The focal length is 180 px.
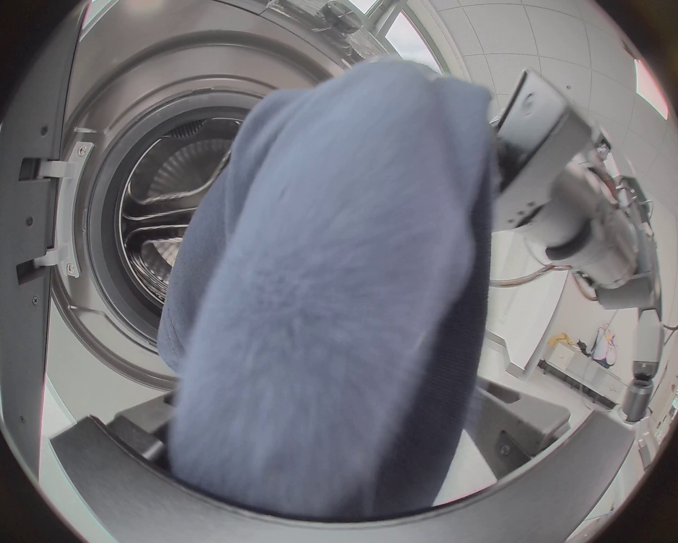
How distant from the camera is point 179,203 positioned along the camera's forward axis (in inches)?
12.45

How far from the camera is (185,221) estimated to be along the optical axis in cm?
33.9

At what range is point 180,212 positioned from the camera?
325mm

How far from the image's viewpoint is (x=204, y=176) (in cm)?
33.0
